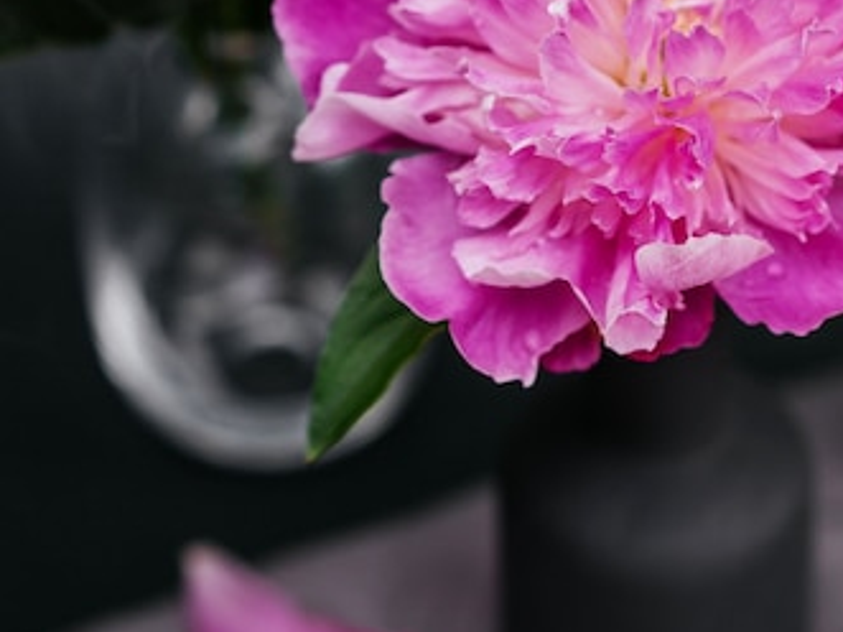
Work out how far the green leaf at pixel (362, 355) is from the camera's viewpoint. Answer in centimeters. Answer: 73.1 centimeters or so.
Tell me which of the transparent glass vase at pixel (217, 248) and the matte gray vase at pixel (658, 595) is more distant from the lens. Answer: It's the transparent glass vase.
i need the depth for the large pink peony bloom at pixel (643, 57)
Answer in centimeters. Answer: Somewhere near 70.0 centimeters.
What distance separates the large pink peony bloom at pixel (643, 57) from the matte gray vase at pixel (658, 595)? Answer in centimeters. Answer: About 16.6 centimeters apart.
